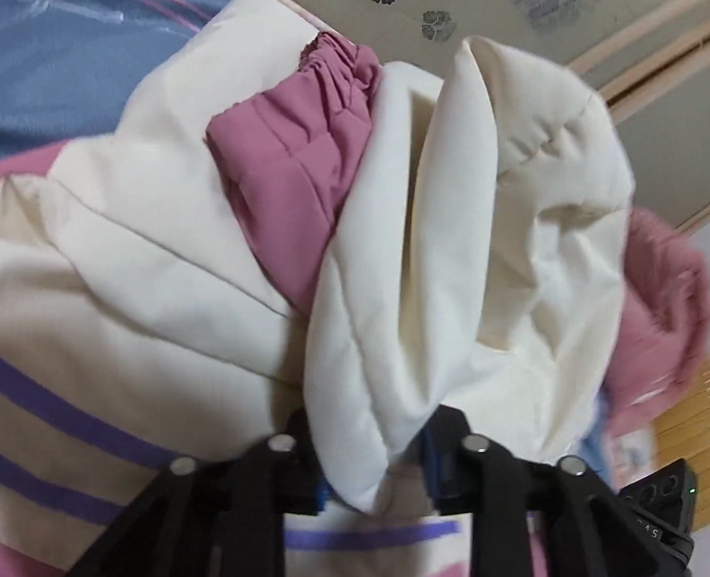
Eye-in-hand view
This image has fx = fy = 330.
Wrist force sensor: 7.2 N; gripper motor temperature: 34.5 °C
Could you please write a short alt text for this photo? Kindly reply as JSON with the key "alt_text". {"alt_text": "Black gripper fingers at a fold of a cream garment with pink elasticated trim and purple stripes"}
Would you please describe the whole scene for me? A cream garment with pink sections and purple stripes lies bunched up across most of the view, with a gathered pink cuff near the top. Two black gripper fingers reach in from the bottom, on either side of a fold of the cream fabric. Blue material shows at the upper left, and a wood-toned surface is partly visible at the right edge.
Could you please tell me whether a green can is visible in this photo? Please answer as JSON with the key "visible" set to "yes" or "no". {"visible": "no"}
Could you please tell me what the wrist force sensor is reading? The wrist force sensor is reading 7.2 N.
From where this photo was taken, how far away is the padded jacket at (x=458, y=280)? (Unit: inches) 3.5 inches.
